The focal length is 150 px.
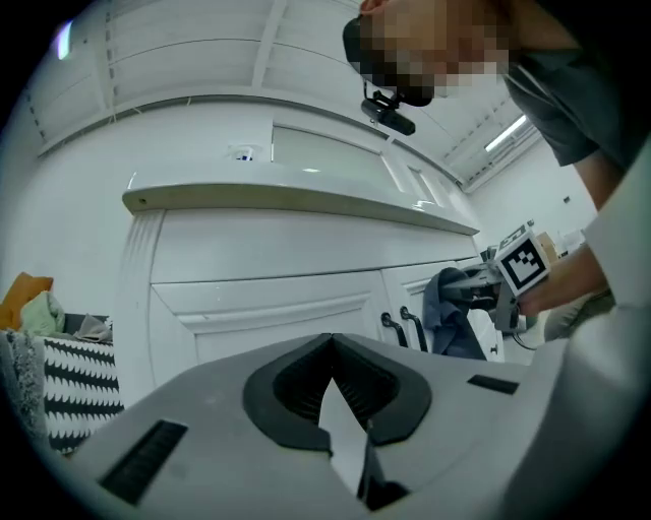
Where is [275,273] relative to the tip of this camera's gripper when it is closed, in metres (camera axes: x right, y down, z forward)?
(-0.067, -0.037, 0.058)

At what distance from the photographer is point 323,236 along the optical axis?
0.212 meters

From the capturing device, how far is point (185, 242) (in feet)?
0.443

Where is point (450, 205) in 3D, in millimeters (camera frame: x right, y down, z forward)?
(2023, -894, 2061)

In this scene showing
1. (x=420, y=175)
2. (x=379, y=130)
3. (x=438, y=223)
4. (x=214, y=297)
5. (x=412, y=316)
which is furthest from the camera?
(x=420, y=175)

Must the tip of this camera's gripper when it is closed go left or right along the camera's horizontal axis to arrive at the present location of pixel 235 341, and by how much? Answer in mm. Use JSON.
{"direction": "left", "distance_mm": 98}

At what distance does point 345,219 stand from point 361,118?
2212 millimetres

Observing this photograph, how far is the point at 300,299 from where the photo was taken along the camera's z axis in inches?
6.66

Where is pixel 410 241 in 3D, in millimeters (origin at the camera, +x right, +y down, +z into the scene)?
(172, -38, 295)

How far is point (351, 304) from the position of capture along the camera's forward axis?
0.193m

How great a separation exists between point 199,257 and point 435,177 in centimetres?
370.4

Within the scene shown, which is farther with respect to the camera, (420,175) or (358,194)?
(420,175)

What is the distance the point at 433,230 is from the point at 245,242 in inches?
17.09

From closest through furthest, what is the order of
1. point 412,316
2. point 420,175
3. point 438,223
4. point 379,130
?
1. point 412,316
2. point 438,223
3. point 379,130
4. point 420,175

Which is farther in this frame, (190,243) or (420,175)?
(420,175)

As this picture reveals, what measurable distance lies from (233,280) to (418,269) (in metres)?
0.306

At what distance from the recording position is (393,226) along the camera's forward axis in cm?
28.6

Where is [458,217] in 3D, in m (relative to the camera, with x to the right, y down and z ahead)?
(0.431, -0.138, 0.407)

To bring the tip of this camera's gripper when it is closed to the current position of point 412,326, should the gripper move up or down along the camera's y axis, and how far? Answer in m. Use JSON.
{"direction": "down", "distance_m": 0.051}

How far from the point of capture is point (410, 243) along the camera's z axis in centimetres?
29.3

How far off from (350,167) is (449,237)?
1479 millimetres

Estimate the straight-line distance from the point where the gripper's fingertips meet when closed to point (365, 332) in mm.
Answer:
99

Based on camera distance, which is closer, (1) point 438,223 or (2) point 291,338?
(2) point 291,338

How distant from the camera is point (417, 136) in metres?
1.984

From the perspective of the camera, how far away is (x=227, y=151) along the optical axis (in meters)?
0.297

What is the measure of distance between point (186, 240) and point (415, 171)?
10.597 ft

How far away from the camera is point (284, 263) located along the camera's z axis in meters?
0.176
